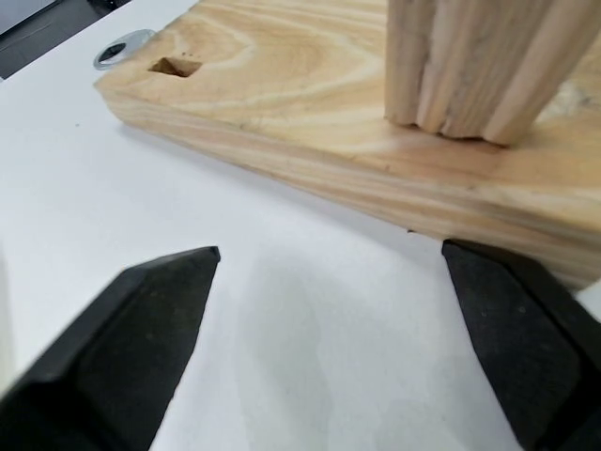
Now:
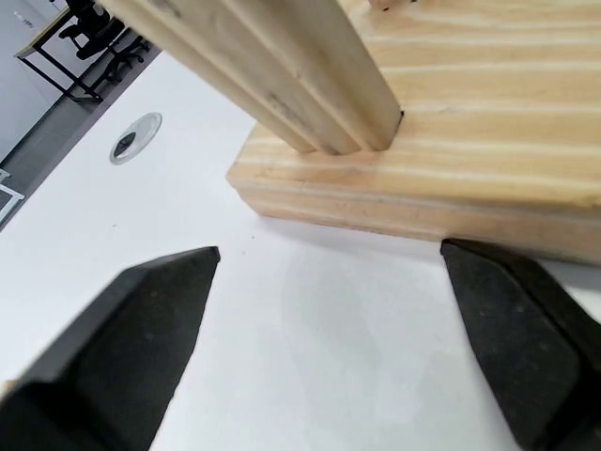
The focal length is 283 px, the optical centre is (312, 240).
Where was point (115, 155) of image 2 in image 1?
[100, 60]
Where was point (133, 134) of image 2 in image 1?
[123, 45]
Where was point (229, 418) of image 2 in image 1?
hidden
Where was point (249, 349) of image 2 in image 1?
hidden
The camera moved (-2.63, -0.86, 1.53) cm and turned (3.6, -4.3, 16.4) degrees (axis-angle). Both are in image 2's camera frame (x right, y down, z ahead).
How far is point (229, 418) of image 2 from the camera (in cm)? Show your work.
Match in image 1: hidden, so can't triangulate
Depth ~ 10.6 cm
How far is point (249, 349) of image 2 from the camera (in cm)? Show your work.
Match in image 1: hidden, so can't triangulate
Depth ~ 11.6 cm
